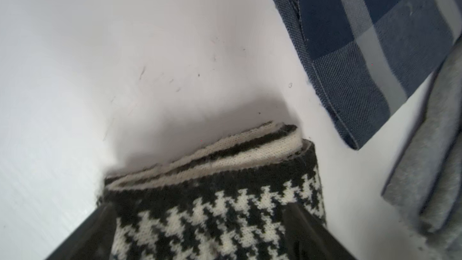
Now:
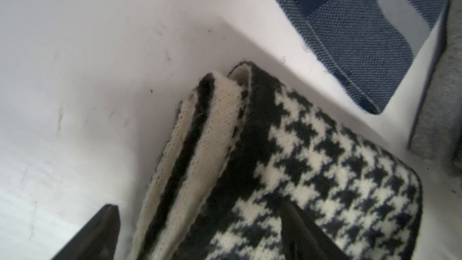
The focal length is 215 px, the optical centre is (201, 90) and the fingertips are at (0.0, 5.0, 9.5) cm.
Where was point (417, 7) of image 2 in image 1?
[398, 77]
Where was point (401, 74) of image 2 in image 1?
[378, 122]
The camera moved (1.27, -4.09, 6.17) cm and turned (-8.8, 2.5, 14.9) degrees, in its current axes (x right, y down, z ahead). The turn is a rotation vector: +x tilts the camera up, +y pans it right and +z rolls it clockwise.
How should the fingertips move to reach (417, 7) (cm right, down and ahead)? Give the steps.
Same point in image 1: (398, 77)
Lens distortion: small
With the camera's turn undone = (398, 77) rotated by (8.8, -2.5, -14.9) degrees = (375, -5)
Disparity in x = 375 - 417 = -42 px
Pixels from centre = 375 - 201 = 174 px
Depth = (focal length × move right - pixels from centre × move ahead) / disparity = (215 × 1.27 - 174 × 6.17) / (-42) = (273.05 - 1073.58) / (-42) = -800.53 / (-42) = 19.1 cm
Right of the camera ≈ 19.3 cm
Down from the camera ≈ -6.8 cm
From the fingertips = (right, down, depth) - fingertips = (19.3, -6.8, 19.1) - (0.0, 5.0, 9.5) = (19.3, -11.8, 9.6) cm
Would closing now pinch that exact spot? no
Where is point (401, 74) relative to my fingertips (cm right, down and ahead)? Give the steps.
Same point in image 1: (378, 122)
Lens distortion: small
With the camera's turn undone = (378, 122) rotated by (8.8, -2.5, -14.9) degrees = (362, 45)
Disparity in x = 362 - 401 = -39 px
Pixels from centre = 362 - 201 = 161 px
Depth = (focal length × move right - pixels from centre × move ahead) / disparity = (215 × 1.27 - 161 × 6.17) / (-39) = (273.05 - 993.37) / (-39) = -720.32 / (-39) = 18.5 cm
Right of the camera = (x - centre x) × depth / focal length = (401 - 201) × 18.5 / 215 = 17.2 cm
Down from the camera = (y - centre y) × depth / focal length = (74 - 90) × 18.5 / 215 = -1.4 cm
From the fingertips = (right, down, depth) - fingertips = (17.2, -1.4, 18.5) - (0.0, 5.0, 9.5) = (17.2, -6.4, 9.0) cm
Would closing now pinch that exact spot? no
